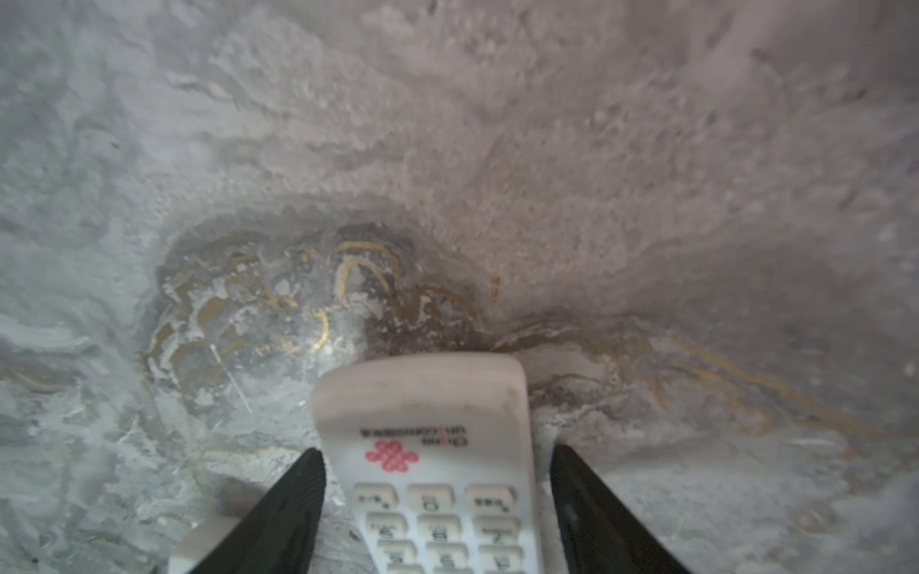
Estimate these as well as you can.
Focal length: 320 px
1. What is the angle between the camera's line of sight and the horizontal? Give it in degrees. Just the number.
66
